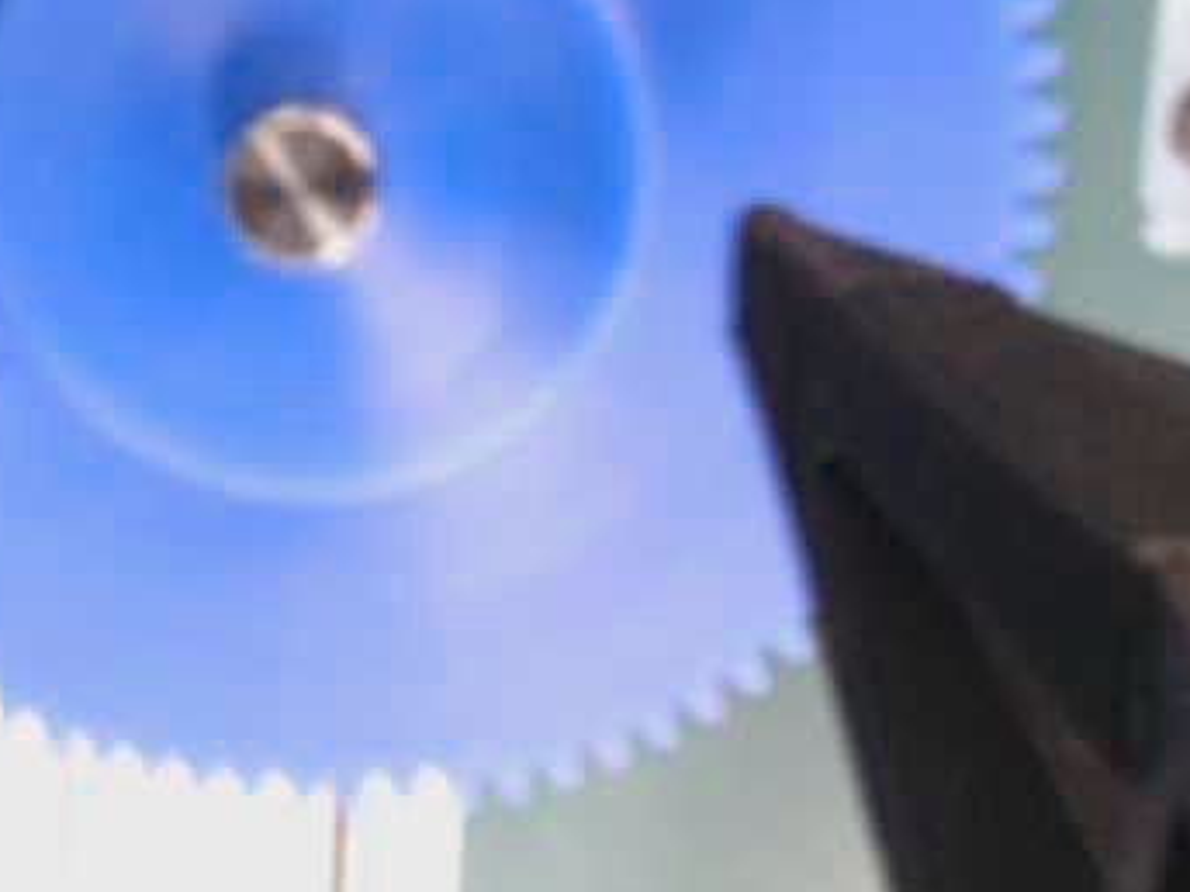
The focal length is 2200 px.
the shaft width (real):
1 centimeter
viewer distance to the shaft:
16 centimeters
